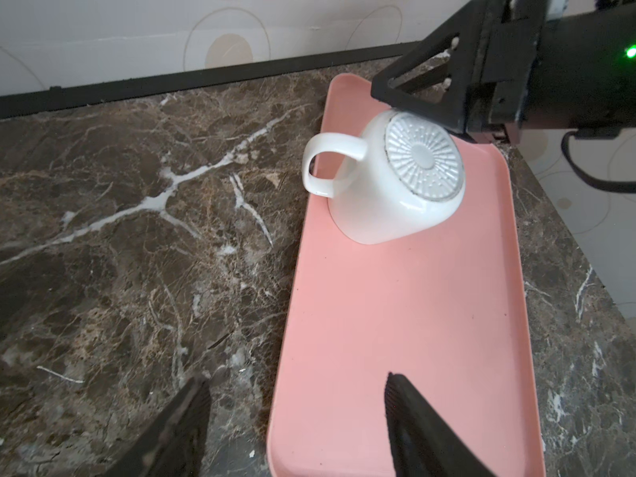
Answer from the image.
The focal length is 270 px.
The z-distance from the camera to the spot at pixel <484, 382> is 0.280 metres.
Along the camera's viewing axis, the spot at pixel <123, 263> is 0.187 metres out.
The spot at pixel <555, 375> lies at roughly 0.324 metres from the camera.
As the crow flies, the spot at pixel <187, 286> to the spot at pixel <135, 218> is 0.064 metres.
